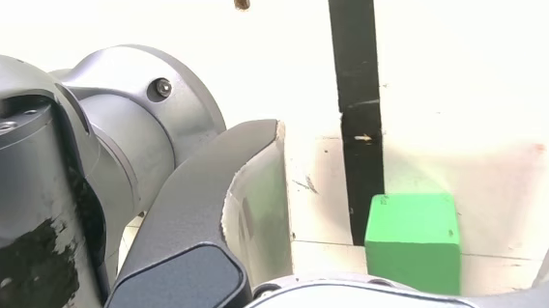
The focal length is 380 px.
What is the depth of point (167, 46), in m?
0.199
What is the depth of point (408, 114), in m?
0.177
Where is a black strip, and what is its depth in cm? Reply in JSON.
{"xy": [352, 42], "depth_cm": 17.0}
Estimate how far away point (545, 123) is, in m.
0.160
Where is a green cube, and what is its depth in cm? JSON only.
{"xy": [413, 243], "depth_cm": 16.1}
